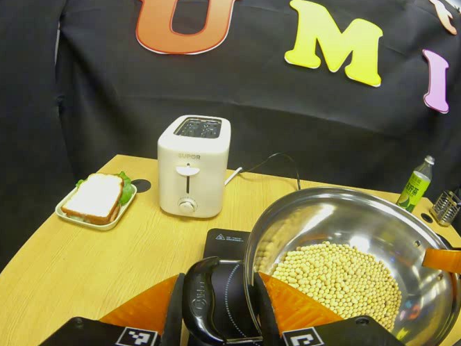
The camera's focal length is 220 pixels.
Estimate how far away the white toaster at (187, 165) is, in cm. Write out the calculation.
Real span ~ 11.1 cm
Edge pixels: (158, 163), (226, 169)
Span in the image = sqrt((226 - 158)**2 + (169 - 163)**2) = 68 px
Depth = focal length * real span / span in the image = 220 * 11.1 / 68 = 35.9 cm
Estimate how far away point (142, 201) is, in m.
0.426
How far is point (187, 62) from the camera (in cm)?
52.7
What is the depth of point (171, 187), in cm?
36.6
